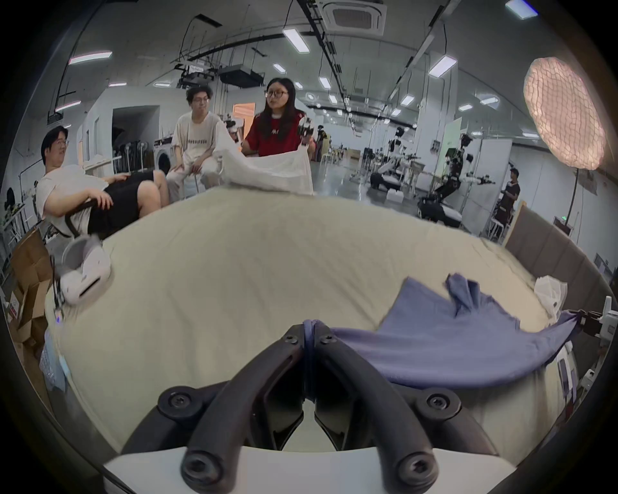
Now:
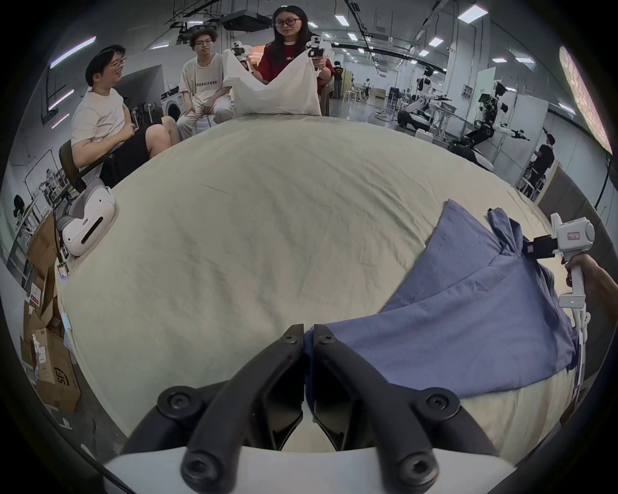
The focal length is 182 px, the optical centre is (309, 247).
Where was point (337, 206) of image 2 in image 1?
[308, 298]
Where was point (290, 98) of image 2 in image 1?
[275, 177]
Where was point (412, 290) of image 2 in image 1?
hidden
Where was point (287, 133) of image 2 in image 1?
[268, 215]
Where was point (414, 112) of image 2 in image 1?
[386, 172]
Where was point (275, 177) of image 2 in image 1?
[258, 267]
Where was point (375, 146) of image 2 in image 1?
[345, 227]
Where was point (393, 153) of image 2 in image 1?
[360, 234]
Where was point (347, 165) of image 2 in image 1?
[319, 253]
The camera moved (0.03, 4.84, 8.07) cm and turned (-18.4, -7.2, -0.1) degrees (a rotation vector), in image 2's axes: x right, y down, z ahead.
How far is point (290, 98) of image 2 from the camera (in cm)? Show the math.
Same point in image 1: (275, 177)
Lens distortion: too large to triangulate
Depth ≈ 68.0 cm
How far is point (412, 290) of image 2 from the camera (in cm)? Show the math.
Same point in image 1: hidden, so can't triangulate
Depth ≈ 18.5 cm
